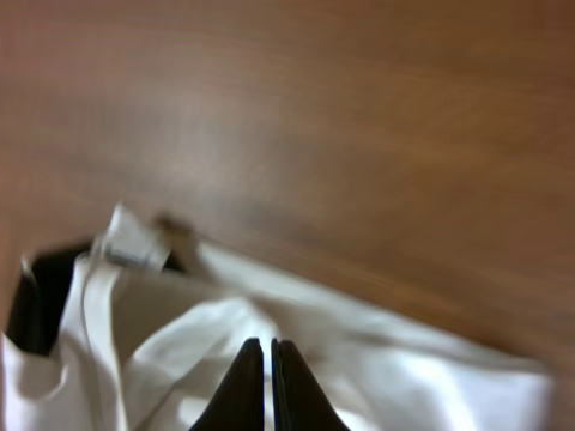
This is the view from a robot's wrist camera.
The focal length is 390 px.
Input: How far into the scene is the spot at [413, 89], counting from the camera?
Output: about 17.8 cm
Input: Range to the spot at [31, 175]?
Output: about 26.3 cm
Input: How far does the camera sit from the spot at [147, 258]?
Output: about 19.4 cm
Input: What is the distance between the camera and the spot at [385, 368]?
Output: about 17.2 cm
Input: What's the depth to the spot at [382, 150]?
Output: about 18.2 cm
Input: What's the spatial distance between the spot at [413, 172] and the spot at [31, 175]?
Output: about 25.1 cm
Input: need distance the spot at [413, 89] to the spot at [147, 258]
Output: about 15.1 cm
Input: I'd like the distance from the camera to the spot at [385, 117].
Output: about 18.2 cm
